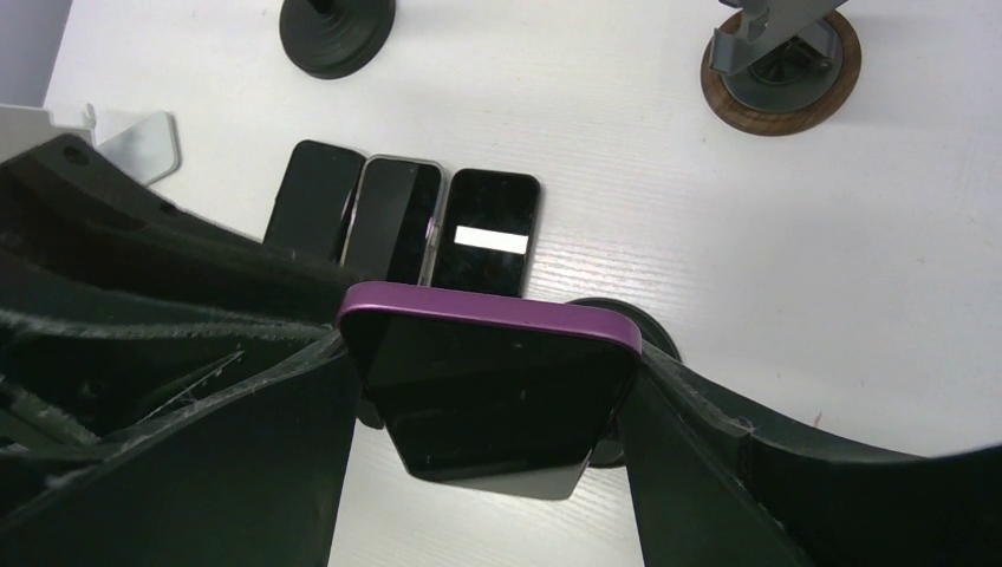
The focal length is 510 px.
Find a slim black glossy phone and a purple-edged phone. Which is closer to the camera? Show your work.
Slim black glossy phone: pixel (402, 188), depth ≈ 40.2 cm
Purple-edged phone: pixel (499, 375), depth ≈ 12.5 cm
Comparison: 12.5 < 40.2
Answer: purple-edged phone
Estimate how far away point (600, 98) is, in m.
0.370
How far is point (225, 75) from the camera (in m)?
0.489
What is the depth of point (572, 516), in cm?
34.3
